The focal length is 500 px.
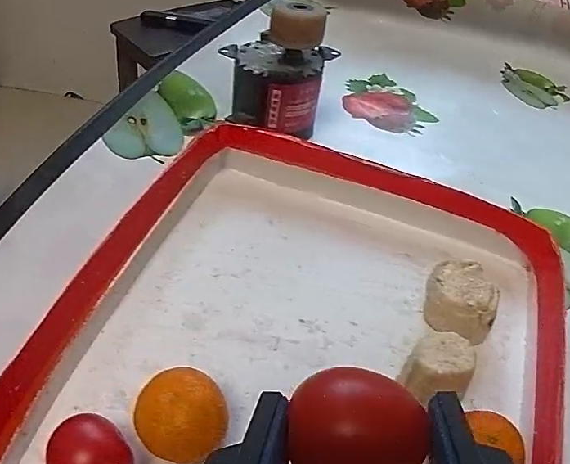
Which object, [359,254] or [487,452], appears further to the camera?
[359,254]

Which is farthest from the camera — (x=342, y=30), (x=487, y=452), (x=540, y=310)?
(x=342, y=30)

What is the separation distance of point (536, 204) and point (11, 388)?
0.324 metres

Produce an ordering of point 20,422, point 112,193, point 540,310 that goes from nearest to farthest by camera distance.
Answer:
1. point 20,422
2. point 540,310
3. point 112,193

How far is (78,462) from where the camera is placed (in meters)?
0.148

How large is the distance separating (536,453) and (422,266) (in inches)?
4.57

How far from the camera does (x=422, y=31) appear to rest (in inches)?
20.16

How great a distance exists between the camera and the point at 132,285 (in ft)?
0.769

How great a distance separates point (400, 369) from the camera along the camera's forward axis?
213 millimetres

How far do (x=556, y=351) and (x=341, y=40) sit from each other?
36.6 cm

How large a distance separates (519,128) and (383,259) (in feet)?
0.732

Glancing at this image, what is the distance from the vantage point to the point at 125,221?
224 mm

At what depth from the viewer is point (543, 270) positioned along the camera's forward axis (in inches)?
9.74

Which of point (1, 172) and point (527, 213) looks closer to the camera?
point (527, 213)

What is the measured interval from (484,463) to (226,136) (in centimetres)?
24.1

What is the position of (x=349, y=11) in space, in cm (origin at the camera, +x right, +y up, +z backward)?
(6.5, 24.8, -52.4)

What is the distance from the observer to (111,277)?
8.58 inches

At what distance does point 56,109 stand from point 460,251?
71.18 inches

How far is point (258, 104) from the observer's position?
1.003 ft

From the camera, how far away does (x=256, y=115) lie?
0.311 m

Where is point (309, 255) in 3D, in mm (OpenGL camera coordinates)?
(12, -12, -258)

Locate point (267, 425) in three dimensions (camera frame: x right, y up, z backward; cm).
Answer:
(-0.4, -3.9, -9.8)

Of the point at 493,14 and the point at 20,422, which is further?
the point at 493,14
